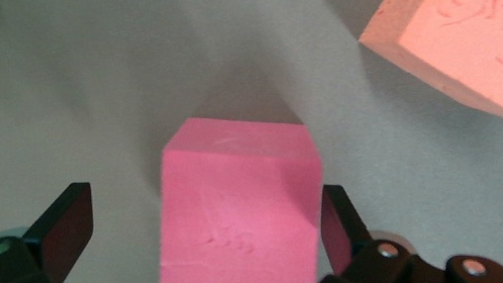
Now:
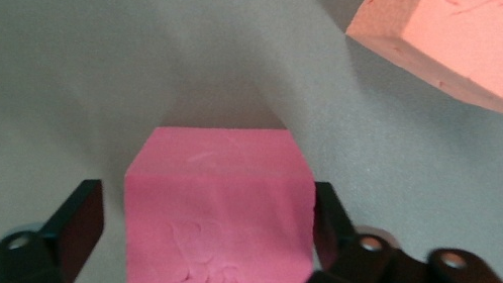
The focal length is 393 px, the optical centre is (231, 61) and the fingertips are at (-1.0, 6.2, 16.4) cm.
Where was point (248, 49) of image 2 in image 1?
[271, 52]
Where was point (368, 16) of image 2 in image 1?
[377, 25]
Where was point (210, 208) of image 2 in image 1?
[232, 182]
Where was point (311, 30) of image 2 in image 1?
[328, 37]
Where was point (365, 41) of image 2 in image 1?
[375, 48]
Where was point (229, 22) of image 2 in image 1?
[255, 28]
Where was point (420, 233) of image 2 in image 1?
[426, 227]
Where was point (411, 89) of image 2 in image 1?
[419, 93]
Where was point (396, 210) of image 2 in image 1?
[403, 203]
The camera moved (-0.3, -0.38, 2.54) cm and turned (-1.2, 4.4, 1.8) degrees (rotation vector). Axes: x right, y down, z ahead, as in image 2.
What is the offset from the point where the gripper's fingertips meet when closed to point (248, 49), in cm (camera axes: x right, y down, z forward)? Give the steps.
Match in image 1: (271, 52)
Lens distortion: small
Corrected for the turn = (271, 52) rotated by (1.2, -4.4, -1.8) degrees = (240, 43)
Shift in x = 240 - 248 = -8 px, too small to triangulate
Depth ≈ 17.8 cm
Right of the camera = (x - centre x) · depth / focal length = (248 - 231) · 17.8 / 393 = 0.8 cm
Down from the camera = (y - centre y) · depth / focal length = (49 - 61) · 17.8 / 393 = -0.5 cm
Offset = (right, down, depth) - fingertips = (0.8, -0.5, 17.8) - (-1.0, 6.2, 16.4) = (1.8, -6.7, 1.4) cm
Between the fingers? no
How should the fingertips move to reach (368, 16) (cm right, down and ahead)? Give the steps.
Match in image 1: (377, 25)
Lens distortion: small
Corrected for the turn = (377, 25) rotated by (1.2, -4.4, -1.8) degrees = (343, 14)
Shift in x = 343 - 368 = -25 px
Pixels from centre = 343 - 231 = 112 px
Depth = (focal length · move right - pixels from centre · move ahead) / shift = (393 · (-0.3) - 112 · 2.54) / (-25) = (-117.9 - 284.48) / (-25) = -402.38 / (-25) = 16.1 cm
Right of the camera = (x - centre x) · depth / focal length = (368 - 231) · 16.1 / 393 = 5.6 cm
Down from the camera = (y - centre y) · depth / focal length = (16 - 61) · 16.1 / 393 = -1.8 cm
Offset = (right, down, depth) - fingertips = (5.6, -1.8, 16.1) - (-1.0, 6.2, 16.4) = (6.6, -8.0, -0.3) cm
Between the fingers? no
